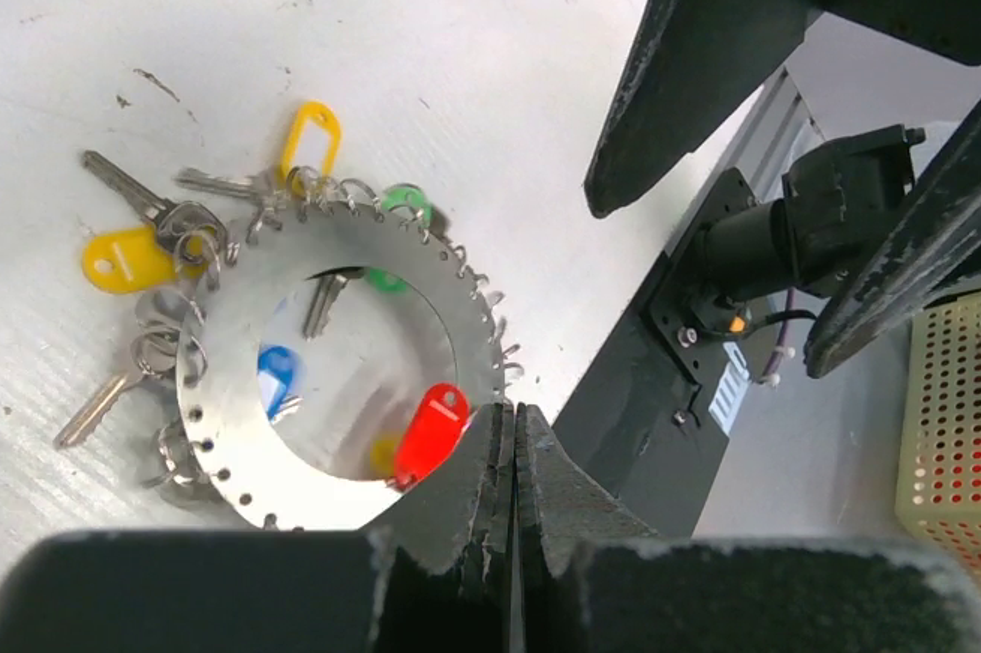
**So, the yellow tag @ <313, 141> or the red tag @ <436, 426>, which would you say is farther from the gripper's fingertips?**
yellow tag

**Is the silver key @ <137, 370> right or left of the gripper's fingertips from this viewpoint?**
left

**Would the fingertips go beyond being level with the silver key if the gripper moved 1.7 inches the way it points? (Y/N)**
N.

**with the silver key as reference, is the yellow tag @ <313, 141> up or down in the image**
up

